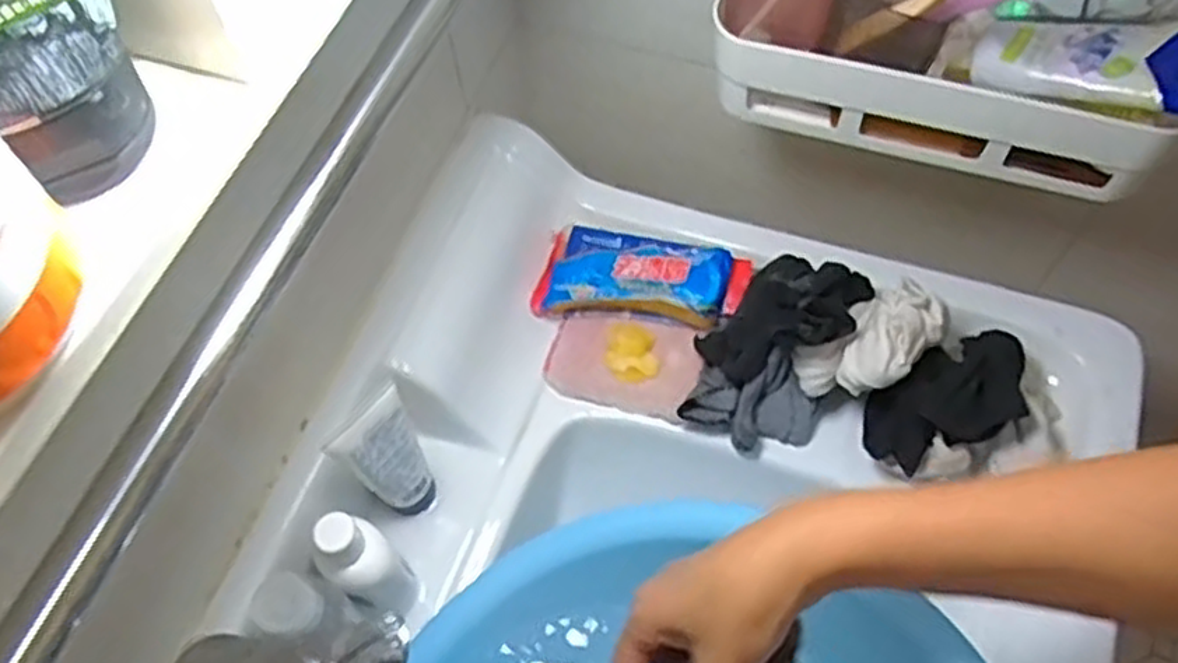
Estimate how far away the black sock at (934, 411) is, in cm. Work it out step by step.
Edges: (862, 441), (1025, 363)
Actual span ≈ 11.3 cm
Span in the image = sqrt((1025 - 862)^2 + (441 - 363)^2) = 181 px
Focal length ≈ 910 px
Distance from the camera = focal length * actual span / span in the image = 910 * 11.3 / 181 = 56.8 cm
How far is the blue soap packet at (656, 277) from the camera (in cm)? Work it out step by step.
Edges: (543, 270), (748, 286)
Actual span ≈ 14.5 cm
Span in the image = sqrt((748 - 543)^2 + (286 - 270)^2) = 206 px
Distance from the camera = focal length * actual span / span in the image = 910 * 14.5 / 206 = 64.1 cm
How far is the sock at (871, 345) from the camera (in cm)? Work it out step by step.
Edges: (806, 395), (938, 299)
Actual span ≈ 10.4 cm
Span in the image = sqrt((938 - 806)^2 + (395 - 299)^2) = 163 px
Distance from the camera = focal length * actual span / span in the image = 910 * 10.4 / 163 = 58.1 cm
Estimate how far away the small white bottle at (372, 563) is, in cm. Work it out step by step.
Edges: (312, 528), (418, 598)
Actual span ≈ 7.3 cm
Span in the image = sqrt((418 - 312)^2 + (598 - 528)^2) = 127 px
Distance from the camera = focal length * actual span / span in the image = 910 * 7.3 / 127 = 52.3 cm
